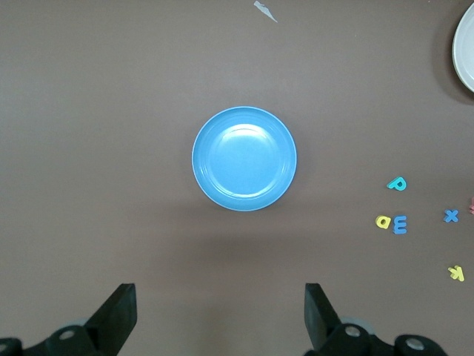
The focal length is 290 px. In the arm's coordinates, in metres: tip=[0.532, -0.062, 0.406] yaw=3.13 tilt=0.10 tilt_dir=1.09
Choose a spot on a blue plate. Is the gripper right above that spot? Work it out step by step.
Blue plate: pixel (244, 150)
Going straight down, the gripper lands at: (243, 176)
Offset right in the image ≈ 0.003 m
Offset up in the image ≈ 0.052 m
Image right, in the arm's axes = (cos(yaw), sin(yaw)) = (cos(3.13), sin(3.13)) = (-1.000, 0.012)
Image up, in the arm's axes = (-sin(yaw), cos(yaw)) = (-0.012, -1.000)
Move = offset right × image right + offset up × image up = 0.003 × (-1.000, 0.012) + 0.052 × (-0.012, -1.000) = (-0.004, -0.052) m
New position = tip + move = (0.532, -0.062) + (-0.004, -0.052) = (0.528, -0.114) m
Distance to move = √((-0.004)² + (-0.052)²) = 0.052 m
Lined up (within 0.02 m)? 0.052 ≥ 0.02, so no
